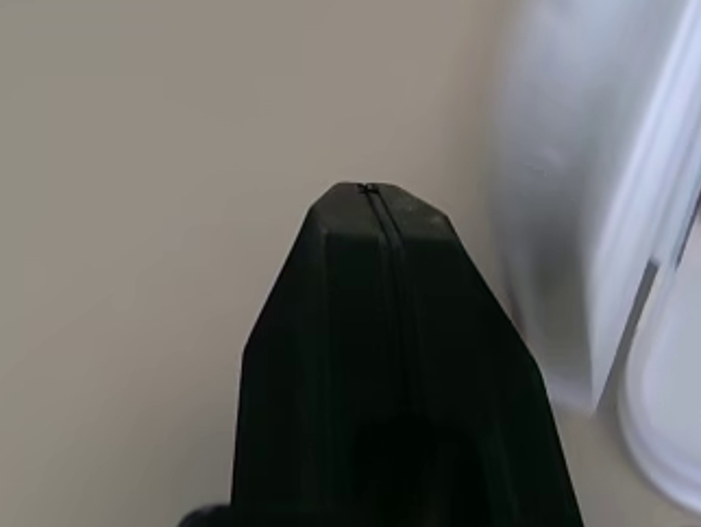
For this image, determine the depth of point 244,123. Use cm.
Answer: 19.1 cm
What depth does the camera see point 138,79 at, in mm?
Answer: 206 mm
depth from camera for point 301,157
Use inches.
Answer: 7.2 in
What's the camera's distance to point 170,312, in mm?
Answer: 180 mm
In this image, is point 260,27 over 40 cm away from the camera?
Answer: no
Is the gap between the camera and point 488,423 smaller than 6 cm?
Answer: no
